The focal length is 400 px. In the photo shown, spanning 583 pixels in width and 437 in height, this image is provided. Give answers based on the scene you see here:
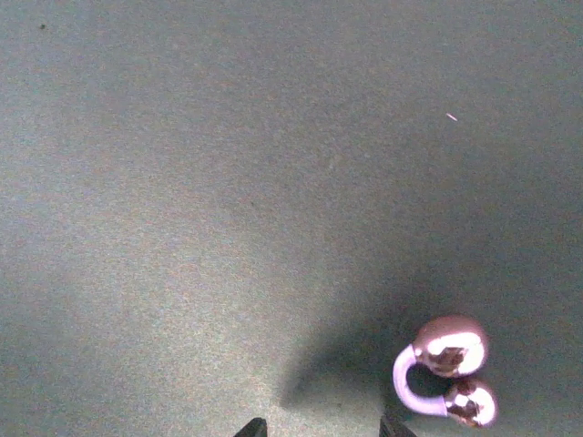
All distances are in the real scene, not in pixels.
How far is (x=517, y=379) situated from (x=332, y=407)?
5.3 cm

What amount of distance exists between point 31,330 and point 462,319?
14.6 centimetres

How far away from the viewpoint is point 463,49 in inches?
4.39

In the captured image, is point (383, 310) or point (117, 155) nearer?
point (383, 310)

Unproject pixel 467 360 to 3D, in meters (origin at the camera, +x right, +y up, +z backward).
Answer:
(0.049, -0.039, -0.107)

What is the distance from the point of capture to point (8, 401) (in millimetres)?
146

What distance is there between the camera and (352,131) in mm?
119

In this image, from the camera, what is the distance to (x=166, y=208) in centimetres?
13.3

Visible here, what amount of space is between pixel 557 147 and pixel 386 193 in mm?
48

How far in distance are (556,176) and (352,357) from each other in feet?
0.254

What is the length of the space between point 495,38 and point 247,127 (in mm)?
78

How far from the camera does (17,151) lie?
0.487 ft

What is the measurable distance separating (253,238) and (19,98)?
0.104 metres

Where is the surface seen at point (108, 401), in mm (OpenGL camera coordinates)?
(-62, -62, -136)

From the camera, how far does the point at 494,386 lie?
0.349 ft

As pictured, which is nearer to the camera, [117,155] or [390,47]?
[390,47]

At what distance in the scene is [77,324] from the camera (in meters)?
0.140

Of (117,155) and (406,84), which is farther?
(117,155)

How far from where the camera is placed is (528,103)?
0.350 ft

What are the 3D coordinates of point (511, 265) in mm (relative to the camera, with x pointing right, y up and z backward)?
(61, -13, -106)

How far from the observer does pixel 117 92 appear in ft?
0.456
